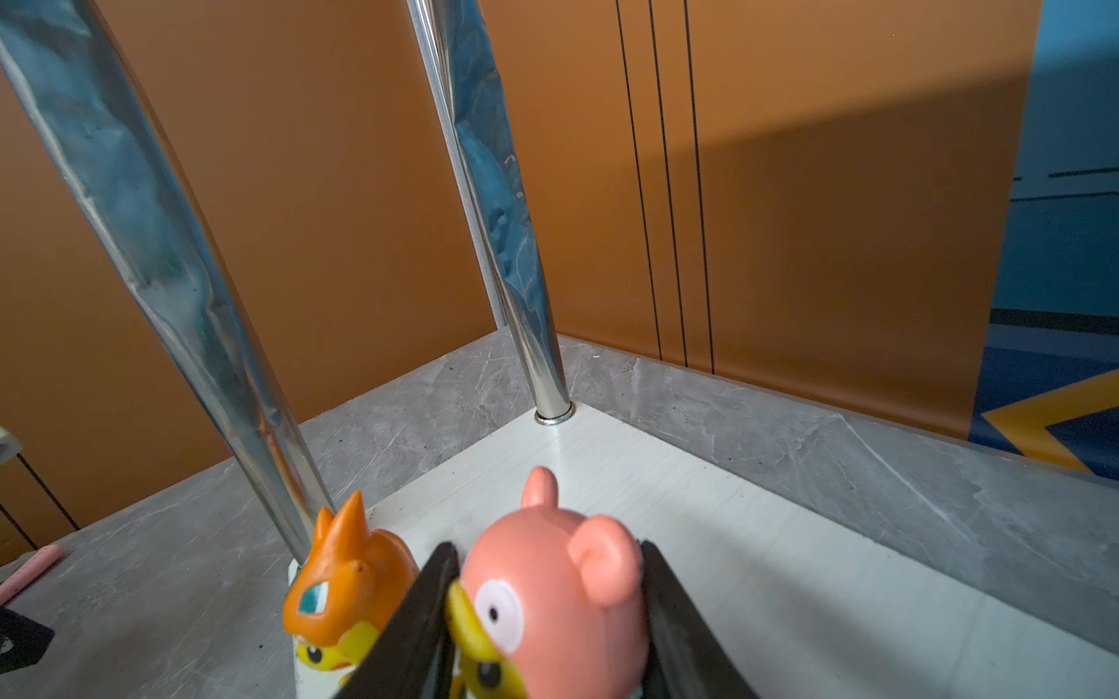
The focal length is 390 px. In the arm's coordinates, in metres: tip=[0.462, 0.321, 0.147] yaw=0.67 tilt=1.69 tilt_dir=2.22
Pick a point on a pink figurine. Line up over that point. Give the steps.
Pink figurine: at (545, 607)
Spot straight below the gripper: (541, 561)
Error right in the image: about 0.004 m
Error up in the image: about -0.022 m
Image right, in the arm's axes = (cos(yaw), sin(yaw)) = (cos(0.67), sin(0.67)) = (0.784, 0.621)
Image up, in the arm's axes = (-sin(yaw), cos(yaw)) = (-0.621, 0.784)
Move = error right * image right + error up * image up = 0.004 * (0.784, 0.621) + (-0.022) * (-0.621, 0.784) = (0.017, -0.015) m
Target = tip + move = (0.462, 0.321) + (0.017, -0.015) = (0.479, 0.306) m
Distance to move = sqrt(0.017^2 + (-0.015)^2) = 0.023 m
Lined up before moving (within 0.02 m)? 0.023 >= 0.02, so no
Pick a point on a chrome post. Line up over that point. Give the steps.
Chrome post: at (254, 426)
Spot straight below the gripper: (541, 561)
Error right in the image: about -0.132 m
Error up in the image: about 0.084 m
Image right, in the arm's axes = (cos(yaw), sin(yaw)) = (cos(0.67), sin(0.67)) = (0.784, 0.621)
Image up, in the arm's axes = (-sin(yaw), cos(yaw)) = (-0.621, 0.784)
Move = error right * image right + error up * image up = -0.132 * (0.784, 0.621) + 0.084 * (-0.621, 0.784) = (-0.156, -0.016) m
Target = tip + move = (0.462, 0.321) + (-0.156, -0.016) = (0.306, 0.305) m
Distance to move = sqrt((-0.156)^2 + (-0.016)^2) = 0.157 m
Lined up before moving (within 0.02 m)? 0.157 >= 0.02, so no
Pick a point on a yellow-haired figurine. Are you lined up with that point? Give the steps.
Yellow-haired figurine: at (351, 586)
Spot straight below the gripper: (541, 561)
Error right in the image: about -0.063 m
Error up in the image: about 0.017 m (measured parallel to the ground, though from here the point appears below the landing spot)
Image right, in the arm's axes = (cos(yaw), sin(yaw)) = (cos(0.67), sin(0.67)) = (0.784, 0.621)
Image up, in the arm's axes = (-sin(yaw), cos(yaw)) = (-0.621, 0.784)
Move = error right * image right + error up * image up = -0.063 * (0.784, 0.621) + 0.017 * (-0.621, 0.784) = (-0.060, -0.026) m
Target = tip + move = (0.462, 0.321) + (-0.060, -0.026) = (0.402, 0.295) m
Distance to move = sqrt((-0.060)^2 + (-0.026)^2) = 0.065 m
Lined up (within 0.02 m)? 0.065 >= 0.02, so no
